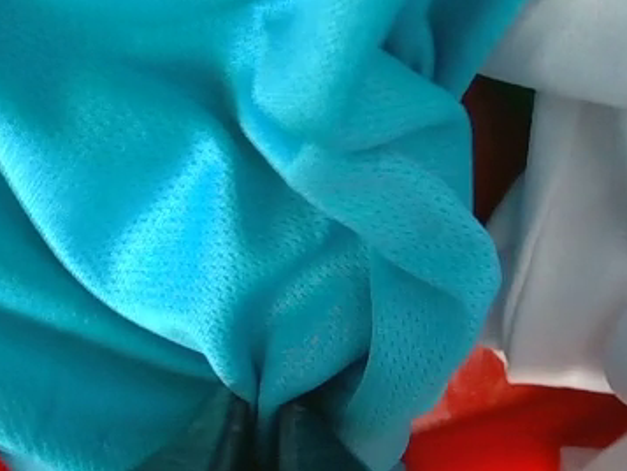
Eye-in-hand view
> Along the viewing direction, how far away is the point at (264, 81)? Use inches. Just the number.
3.9
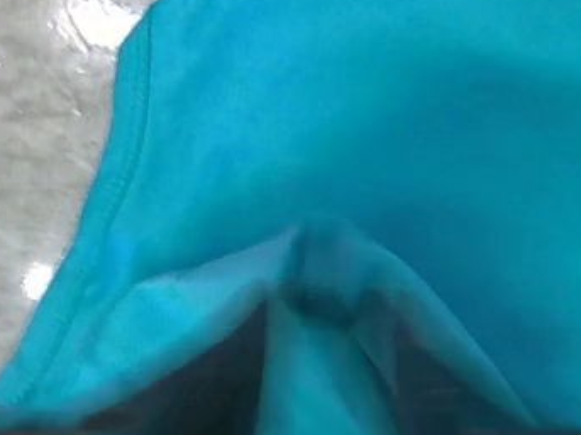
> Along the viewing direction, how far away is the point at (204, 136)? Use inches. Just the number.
9.8
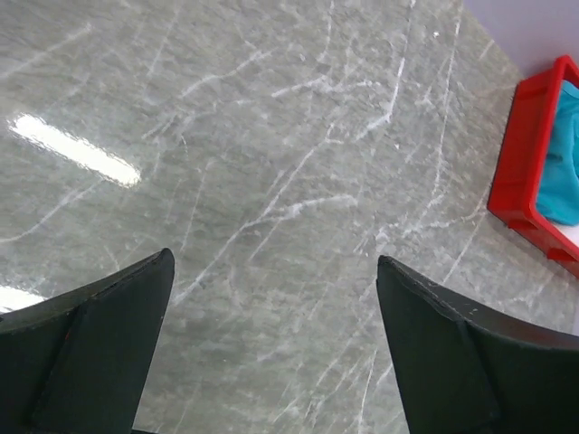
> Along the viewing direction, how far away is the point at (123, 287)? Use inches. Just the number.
4.1
